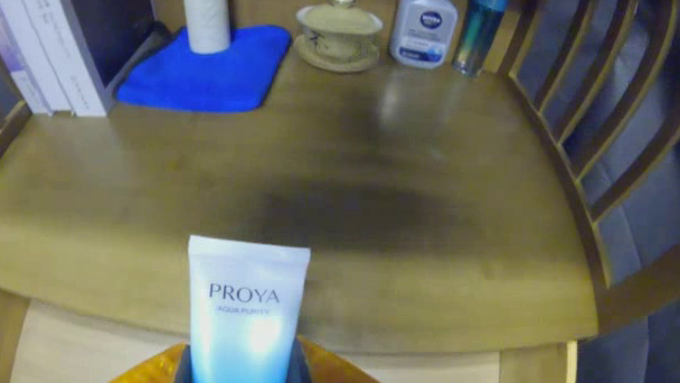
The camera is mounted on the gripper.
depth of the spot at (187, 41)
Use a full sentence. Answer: The distance between the lens and the spot at (187, 41) is 33.5 centimetres.
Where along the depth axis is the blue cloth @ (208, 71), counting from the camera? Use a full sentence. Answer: From the viewpoint of this photo, the blue cloth @ (208, 71) is 29.6 centimetres away.
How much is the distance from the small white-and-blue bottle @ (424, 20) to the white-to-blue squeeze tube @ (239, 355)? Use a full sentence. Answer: The real-world distance between the small white-and-blue bottle @ (424, 20) and the white-to-blue squeeze tube @ (239, 355) is approximately 36.2 centimetres.
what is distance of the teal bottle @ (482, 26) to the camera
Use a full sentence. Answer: The estimated depth of the teal bottle @ (482, 26) from the camera is 33.8 centimetres.
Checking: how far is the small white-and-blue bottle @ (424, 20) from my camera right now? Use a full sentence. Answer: The estimated depth of the small white-and-blue bottle @ (424, 20) from the camera is 32.4 centimetres.
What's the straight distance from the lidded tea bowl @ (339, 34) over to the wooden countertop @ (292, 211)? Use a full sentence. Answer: distance from the lidded tea bowl @ (339, 34) to the wooden countertop @ (292, 211) is roughly 19.3 centimetres
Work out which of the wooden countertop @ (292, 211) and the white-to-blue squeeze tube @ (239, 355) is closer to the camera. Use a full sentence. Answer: Of the wooden countertop @ (292, 211) and the white-to-blue squeeze tube @ (239, 355), nearest the camera position is the white-to-blue squeeze tube.
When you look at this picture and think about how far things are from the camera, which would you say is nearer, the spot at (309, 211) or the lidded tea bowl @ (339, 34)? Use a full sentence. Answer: Between the spot at (309, 211) and the lidded tea bowl @ (339, 34), the one that comes first in depth is the spot at (309, 211).
